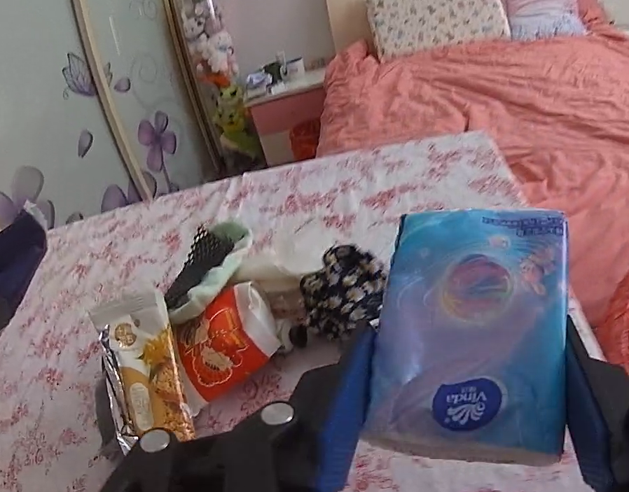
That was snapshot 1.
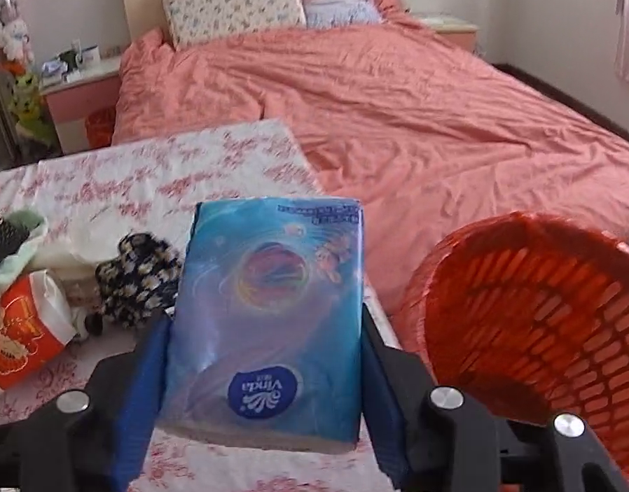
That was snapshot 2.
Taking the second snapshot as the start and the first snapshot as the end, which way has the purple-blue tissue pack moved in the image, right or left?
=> Right.
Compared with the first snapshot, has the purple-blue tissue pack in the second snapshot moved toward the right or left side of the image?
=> Left.
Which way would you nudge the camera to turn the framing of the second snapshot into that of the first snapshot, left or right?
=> Left.
